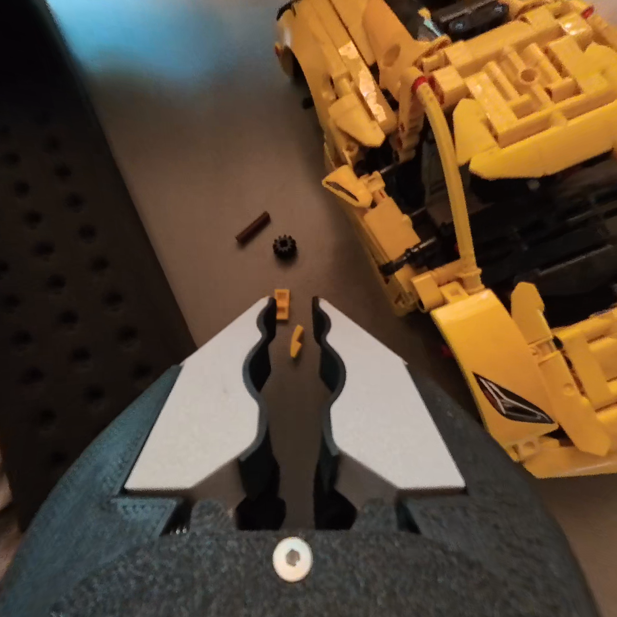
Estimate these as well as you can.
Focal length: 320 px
Question: I'd like to know how much farther the point at <150, 96> is than the point at <44, 457> from where the camera is. Report lengths in cm.
Answer: 8.6

Question: Find the difference in distance from the camera, the point at <288, 140> versus the point at <406, 111>. Report lengths in cm.
Answer: 6.9

Question: How far is the point at <562, 130> from where the picture was taken in cm?
Answer: 11.8

Question: In this picture, how far from the camera is the point at <511, 38> in cm?
Answer: 13.1

Question: how far is the point at <473, 311> from the point at <511, 38> in real life
Report lengths in cm.
Answer: 10.1

Question: depth of the point at <473, 311>
Report lengths in cm.
Answer: 12.4

Question: Judging from the image, how far is the point at <44, 457> from the point at <562, 130> in cm?
Answer: 24.5

